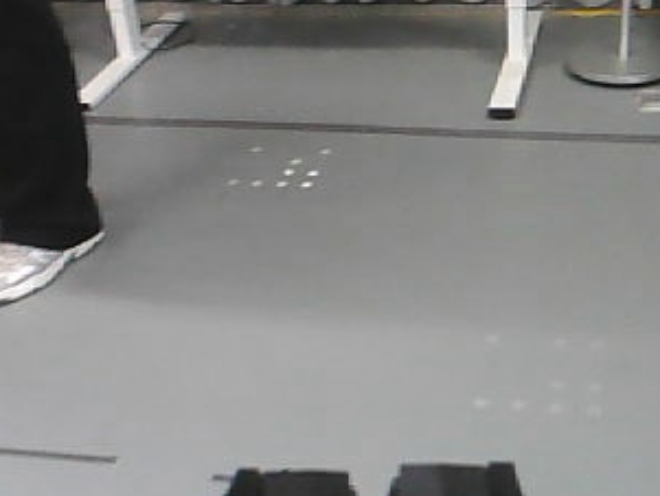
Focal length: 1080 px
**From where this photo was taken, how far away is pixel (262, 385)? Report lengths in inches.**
64.0 in.

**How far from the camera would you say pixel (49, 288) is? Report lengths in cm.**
Pixel (49, 288) sits about 192.7 cm away.

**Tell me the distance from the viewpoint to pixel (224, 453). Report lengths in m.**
Roughly 1.502 m.

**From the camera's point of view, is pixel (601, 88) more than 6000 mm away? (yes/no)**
No

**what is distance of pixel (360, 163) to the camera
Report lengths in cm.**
It's roughly 224.6 cm from the lens.

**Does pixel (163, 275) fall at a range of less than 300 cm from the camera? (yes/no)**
Yes

